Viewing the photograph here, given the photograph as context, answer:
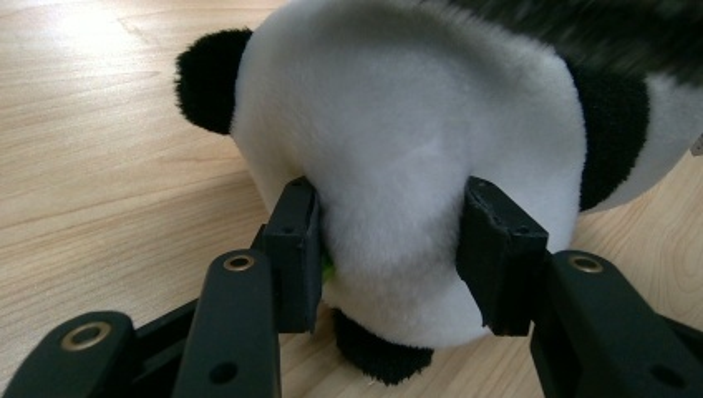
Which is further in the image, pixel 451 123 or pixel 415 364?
pixel 415 364

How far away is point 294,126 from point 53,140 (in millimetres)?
115

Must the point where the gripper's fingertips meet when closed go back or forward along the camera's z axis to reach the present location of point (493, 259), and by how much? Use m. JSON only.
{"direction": "back", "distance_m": 0.035}

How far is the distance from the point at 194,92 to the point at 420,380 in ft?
0.463

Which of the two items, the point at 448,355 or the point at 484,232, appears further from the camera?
the point at 448,355

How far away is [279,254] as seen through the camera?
0.073m

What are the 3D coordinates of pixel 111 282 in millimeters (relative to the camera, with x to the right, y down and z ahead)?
(-86, 30, 128)

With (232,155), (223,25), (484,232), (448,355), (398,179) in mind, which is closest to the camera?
(484,232)

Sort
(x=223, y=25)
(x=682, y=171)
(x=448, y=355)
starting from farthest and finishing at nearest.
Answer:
(x=682, y=171), (x=223, y=25), (x=448, y=355)

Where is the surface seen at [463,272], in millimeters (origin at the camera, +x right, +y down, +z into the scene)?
(29, 19, 93)

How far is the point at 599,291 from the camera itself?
61mm

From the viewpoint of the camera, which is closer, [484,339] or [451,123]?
[451,123]

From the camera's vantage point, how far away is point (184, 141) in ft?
0.569

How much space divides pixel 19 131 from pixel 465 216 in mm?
179

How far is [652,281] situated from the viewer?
0.778 ft

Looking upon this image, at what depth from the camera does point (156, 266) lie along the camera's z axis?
136mm

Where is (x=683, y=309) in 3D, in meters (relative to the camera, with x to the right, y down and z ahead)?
(0.215, 0.071, 0.232)

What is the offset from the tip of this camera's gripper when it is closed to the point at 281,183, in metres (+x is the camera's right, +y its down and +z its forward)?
(-0.034, -0.007, 0.010)

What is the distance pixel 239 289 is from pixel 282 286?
1.3cm

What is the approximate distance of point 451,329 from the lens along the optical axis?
0.122m

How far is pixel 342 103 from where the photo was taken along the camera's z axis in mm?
105

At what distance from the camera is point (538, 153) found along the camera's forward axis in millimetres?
117

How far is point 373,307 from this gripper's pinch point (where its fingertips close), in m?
0.034

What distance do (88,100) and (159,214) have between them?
72 mm

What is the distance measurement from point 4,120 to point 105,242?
0.238 feet

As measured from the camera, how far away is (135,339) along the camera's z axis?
6.0 centimetres

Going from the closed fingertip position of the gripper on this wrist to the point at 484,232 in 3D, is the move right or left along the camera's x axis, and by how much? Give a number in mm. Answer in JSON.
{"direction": "right", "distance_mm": 20}
